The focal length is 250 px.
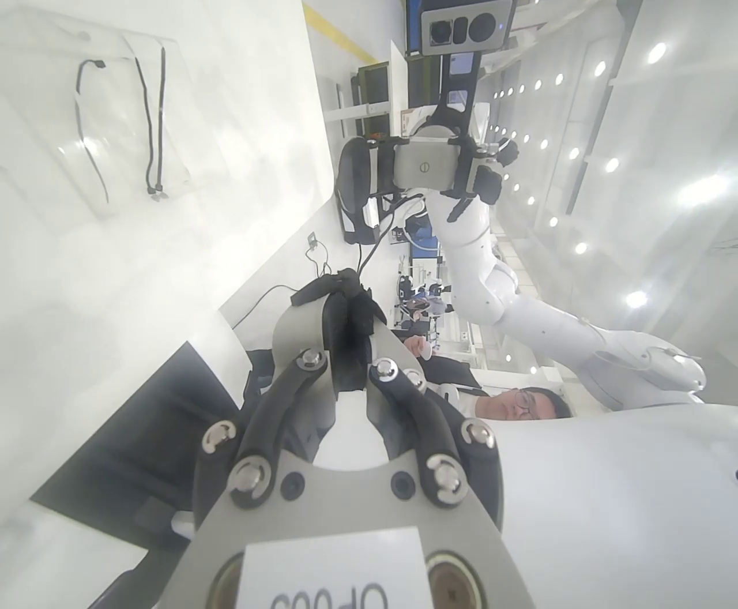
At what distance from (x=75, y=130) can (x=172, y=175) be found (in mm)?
64

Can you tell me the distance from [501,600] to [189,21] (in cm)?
40.8

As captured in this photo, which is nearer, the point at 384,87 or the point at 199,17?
the point at 199,17

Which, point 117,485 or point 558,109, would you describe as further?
point 558,109

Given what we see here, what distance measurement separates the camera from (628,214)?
3.88 meters

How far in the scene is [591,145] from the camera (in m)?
4.33

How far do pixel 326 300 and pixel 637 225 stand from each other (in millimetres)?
5668

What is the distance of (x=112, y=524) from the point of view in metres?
0.45

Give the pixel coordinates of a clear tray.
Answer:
[41,143]

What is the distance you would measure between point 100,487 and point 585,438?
0.74m

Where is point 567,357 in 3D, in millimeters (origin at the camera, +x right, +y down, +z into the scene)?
(387, 99, 468)

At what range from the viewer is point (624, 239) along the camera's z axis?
3966 mm

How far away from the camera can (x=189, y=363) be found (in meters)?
0.59

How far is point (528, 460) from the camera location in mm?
297

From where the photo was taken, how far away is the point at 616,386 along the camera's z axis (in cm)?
41.3

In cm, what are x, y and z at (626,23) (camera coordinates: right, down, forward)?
(390.6, -400.7, 369.2)

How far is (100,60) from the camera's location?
0.18 meters

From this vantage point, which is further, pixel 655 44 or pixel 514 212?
pixel 514 212
